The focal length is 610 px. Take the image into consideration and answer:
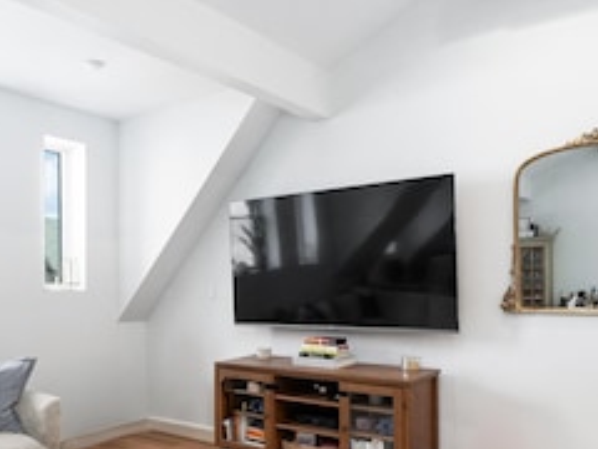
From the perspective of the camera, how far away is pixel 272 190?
466 cm

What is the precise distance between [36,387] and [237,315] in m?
1.59

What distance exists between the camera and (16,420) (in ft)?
10.1

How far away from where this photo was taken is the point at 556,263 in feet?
12.2

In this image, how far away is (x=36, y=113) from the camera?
14.3 ft

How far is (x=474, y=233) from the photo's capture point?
393 centimetres

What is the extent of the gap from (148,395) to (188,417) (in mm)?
486

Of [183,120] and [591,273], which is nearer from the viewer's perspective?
[591,273]

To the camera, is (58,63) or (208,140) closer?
(58,63)

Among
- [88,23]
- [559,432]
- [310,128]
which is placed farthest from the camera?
[310,128]

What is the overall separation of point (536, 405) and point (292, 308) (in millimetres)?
1571

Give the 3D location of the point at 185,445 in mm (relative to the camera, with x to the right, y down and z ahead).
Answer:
(-919, 1740, 4585)

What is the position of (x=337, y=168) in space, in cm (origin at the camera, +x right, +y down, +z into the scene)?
(20, -36, 439)

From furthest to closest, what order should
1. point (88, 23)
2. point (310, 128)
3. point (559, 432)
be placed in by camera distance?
point (310, 128) → point (559, 432) → point (88, 23)

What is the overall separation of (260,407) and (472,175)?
79.2 inches

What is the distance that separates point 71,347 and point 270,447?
173 cm

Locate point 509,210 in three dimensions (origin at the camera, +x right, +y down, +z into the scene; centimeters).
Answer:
(113, -5, 384)

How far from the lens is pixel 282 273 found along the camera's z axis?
14.3ft

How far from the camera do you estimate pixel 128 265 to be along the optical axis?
4.94 m

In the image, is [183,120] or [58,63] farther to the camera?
[183,120]

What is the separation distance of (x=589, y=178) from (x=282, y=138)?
1.95m

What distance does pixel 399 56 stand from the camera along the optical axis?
423 centimetres

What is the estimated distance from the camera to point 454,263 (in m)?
3.84
